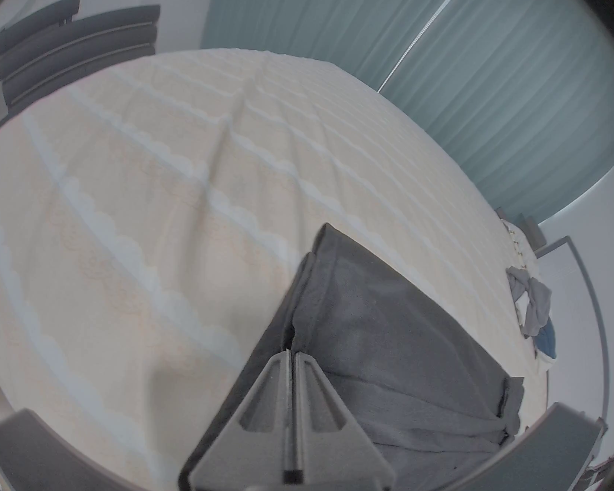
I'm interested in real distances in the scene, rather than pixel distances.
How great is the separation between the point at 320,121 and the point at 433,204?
0.251 m

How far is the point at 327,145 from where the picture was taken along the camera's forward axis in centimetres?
24.4

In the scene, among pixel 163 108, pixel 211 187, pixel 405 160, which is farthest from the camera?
pixel 405 160

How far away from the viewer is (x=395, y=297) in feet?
0.537

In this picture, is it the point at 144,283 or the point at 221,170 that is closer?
the point at 144,283

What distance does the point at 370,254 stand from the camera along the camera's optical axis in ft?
0.552

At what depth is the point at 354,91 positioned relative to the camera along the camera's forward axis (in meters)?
0.563

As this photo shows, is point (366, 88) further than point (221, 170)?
Yes

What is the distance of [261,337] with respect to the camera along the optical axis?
4.01 inches

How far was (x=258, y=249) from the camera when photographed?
12.9 cm

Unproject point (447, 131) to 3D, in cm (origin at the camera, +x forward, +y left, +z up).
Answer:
(106.2, -97.9, 80.0)

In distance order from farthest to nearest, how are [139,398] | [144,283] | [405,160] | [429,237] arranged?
[405,160] > [429,237] > [144,283] > [139,398]

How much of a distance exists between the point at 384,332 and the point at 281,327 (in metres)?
0.089

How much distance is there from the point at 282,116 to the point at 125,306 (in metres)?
0.275

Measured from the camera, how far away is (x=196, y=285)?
0.098m

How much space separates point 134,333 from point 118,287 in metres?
0.028

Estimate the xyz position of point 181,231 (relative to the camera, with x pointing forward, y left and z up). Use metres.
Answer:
(0.106, 0.078, 0.010)

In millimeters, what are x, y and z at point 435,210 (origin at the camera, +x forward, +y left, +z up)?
(318, -236, 66)

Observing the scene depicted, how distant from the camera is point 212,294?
0.101 meters

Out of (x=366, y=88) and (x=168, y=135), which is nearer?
(x=168, y=135)

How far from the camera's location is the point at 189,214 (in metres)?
0.113

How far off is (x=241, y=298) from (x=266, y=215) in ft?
0.218

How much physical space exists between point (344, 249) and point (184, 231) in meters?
0.120
